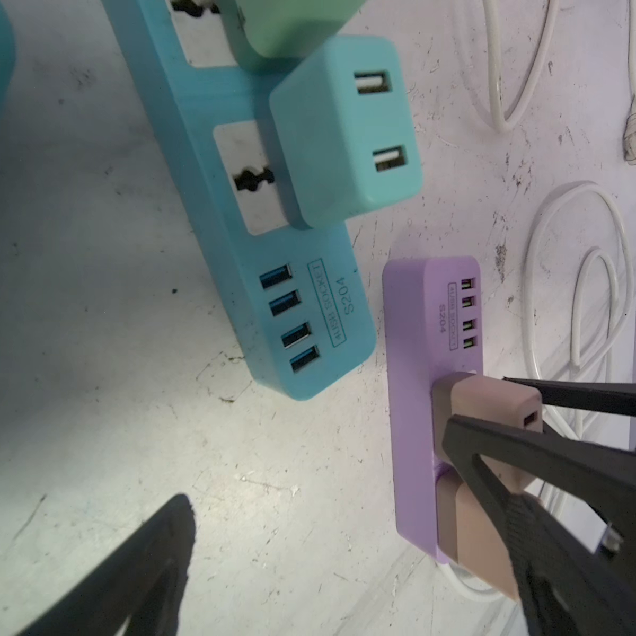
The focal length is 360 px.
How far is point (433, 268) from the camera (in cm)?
18.2
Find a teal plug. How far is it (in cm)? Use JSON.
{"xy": [338, 104], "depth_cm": 9.1}
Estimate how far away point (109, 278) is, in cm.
12.4
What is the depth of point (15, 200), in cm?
10.8
